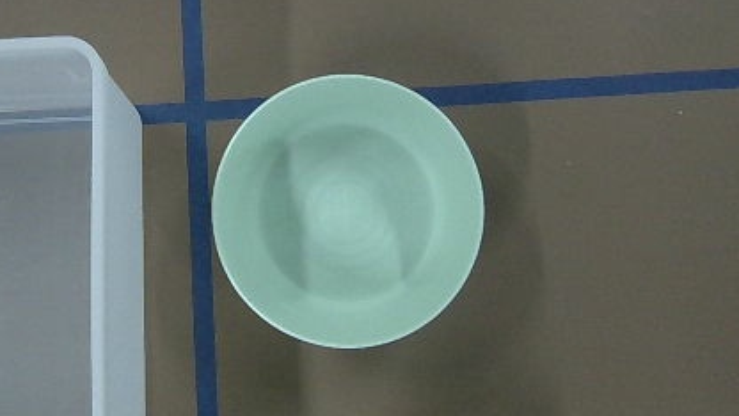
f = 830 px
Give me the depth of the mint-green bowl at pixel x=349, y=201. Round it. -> It's 40 centimetres away.
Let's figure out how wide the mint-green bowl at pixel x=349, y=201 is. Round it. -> Just about 12 centimetres.
